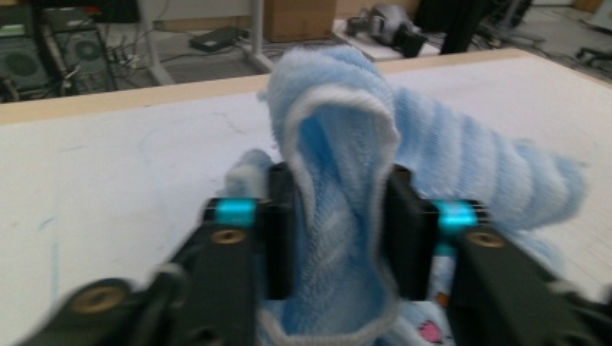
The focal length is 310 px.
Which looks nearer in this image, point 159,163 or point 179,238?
point 179,238

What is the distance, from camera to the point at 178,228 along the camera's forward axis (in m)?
0.180

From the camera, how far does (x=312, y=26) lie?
2299 millimetres

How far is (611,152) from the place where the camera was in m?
0.310

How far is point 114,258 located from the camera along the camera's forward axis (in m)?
0.161

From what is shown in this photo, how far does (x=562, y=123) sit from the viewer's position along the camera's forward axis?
34.6cm

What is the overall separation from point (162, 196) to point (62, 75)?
1387 mm

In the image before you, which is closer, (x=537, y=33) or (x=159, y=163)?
(x=159, y=163)

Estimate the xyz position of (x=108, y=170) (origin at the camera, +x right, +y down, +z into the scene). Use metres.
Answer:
(-0.132, -0.002, 0.209)

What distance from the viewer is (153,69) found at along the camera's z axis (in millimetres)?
1623

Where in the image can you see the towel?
[335, 209]

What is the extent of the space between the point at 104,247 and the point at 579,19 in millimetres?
5287

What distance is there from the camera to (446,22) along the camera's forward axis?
8.715 ft

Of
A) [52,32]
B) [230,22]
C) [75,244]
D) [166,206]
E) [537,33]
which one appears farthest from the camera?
[537,33]

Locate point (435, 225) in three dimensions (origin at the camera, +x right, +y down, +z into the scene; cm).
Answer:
(3.1, 1.3, 7.5)

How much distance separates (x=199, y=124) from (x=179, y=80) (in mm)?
1606

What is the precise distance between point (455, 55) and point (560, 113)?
0.182 metres

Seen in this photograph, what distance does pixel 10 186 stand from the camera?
18.9 cm
